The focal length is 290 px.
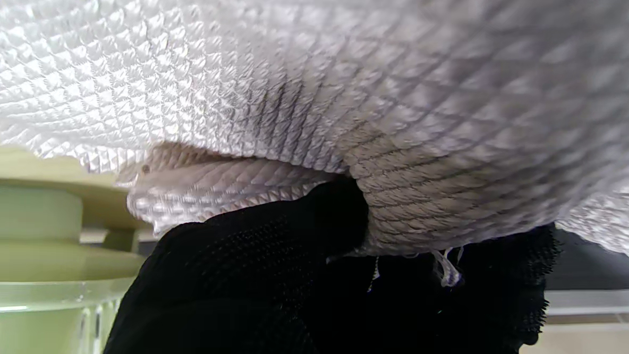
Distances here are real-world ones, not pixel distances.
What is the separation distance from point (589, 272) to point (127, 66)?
67.0cm

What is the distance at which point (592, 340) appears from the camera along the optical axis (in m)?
0.429

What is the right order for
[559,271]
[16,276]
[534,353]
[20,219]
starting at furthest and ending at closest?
[559,271] → [534,353] → [20,219] → [16,276]

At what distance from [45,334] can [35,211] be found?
0.223 feet

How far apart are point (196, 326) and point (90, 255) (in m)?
0.171

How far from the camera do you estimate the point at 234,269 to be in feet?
0.204

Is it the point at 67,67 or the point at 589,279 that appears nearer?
the point at 67,67

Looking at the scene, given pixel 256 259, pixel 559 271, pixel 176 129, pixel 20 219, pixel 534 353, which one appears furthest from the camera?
pixel 559 271

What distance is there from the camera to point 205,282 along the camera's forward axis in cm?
5.9

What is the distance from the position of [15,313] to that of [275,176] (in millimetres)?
154

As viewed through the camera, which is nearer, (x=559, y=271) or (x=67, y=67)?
(x=67, y=67)

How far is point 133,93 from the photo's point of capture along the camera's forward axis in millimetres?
87

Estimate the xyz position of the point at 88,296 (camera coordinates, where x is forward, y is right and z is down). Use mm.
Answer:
(149, -121, 64)

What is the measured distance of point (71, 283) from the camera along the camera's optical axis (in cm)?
14.3

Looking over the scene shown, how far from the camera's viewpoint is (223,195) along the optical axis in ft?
0.354

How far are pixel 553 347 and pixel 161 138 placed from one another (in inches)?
22.31

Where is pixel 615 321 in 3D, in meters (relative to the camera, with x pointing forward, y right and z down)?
(0.450, 0.469, 0.226)

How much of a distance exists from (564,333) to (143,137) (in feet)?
1.936

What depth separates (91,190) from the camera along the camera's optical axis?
171 mm

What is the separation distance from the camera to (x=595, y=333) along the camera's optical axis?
435mm

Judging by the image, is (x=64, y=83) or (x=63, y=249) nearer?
(x=64, y=83)

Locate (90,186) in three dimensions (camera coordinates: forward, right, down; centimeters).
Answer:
(16.5, -13.1, 0.6)

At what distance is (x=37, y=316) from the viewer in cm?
14.0
